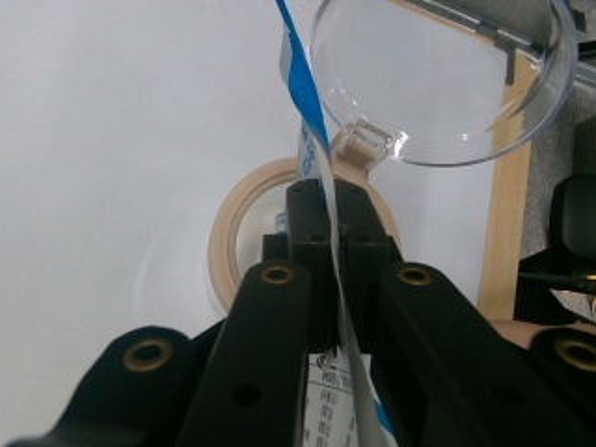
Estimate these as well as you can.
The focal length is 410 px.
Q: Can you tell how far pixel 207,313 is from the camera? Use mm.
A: approximately 236 mm
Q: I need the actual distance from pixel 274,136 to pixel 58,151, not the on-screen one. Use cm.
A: approximately 13.1 cm
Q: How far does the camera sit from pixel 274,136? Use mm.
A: approximately 270 mm
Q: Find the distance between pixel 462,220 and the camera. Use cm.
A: approximately 29.5 cm
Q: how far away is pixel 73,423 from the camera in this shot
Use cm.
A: approximately 4.9 cm
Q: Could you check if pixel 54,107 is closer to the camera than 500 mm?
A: yes
